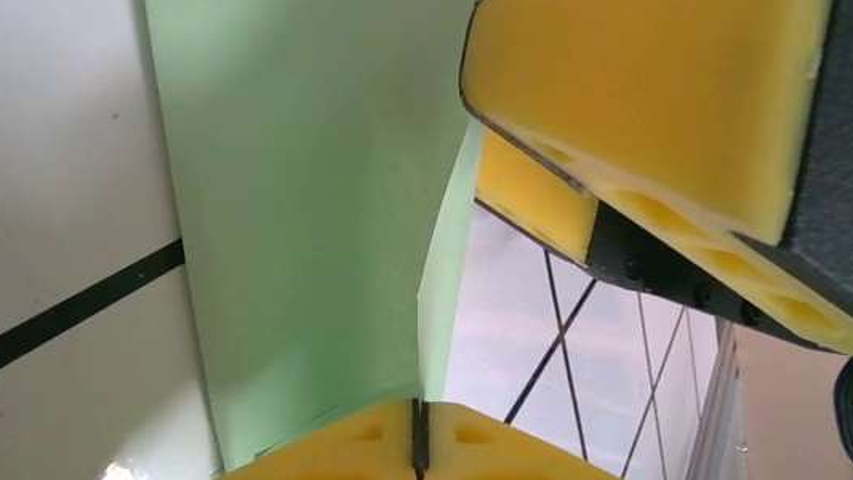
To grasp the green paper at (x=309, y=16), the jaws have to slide left.
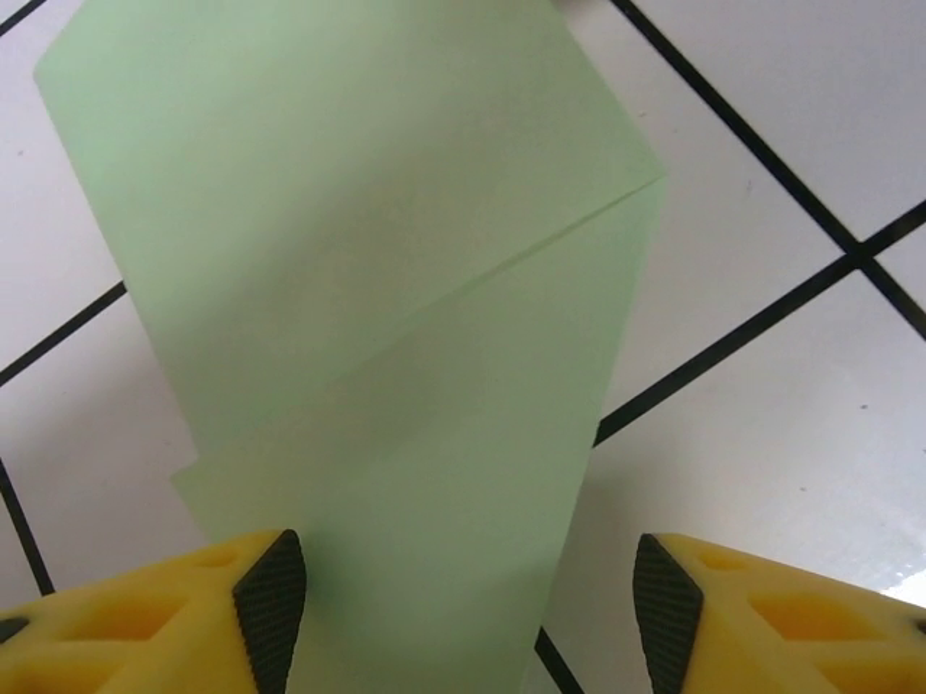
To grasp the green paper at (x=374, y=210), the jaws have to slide left.
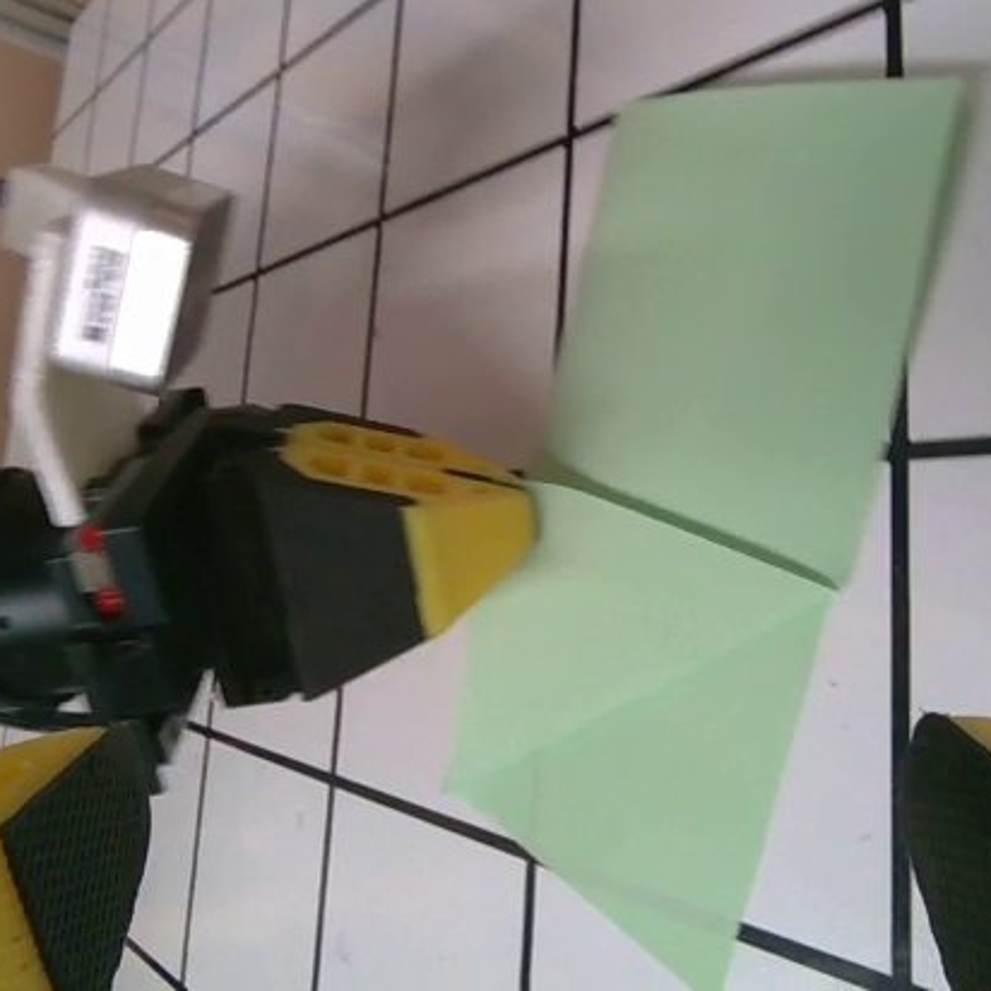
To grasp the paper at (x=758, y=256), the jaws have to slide right.
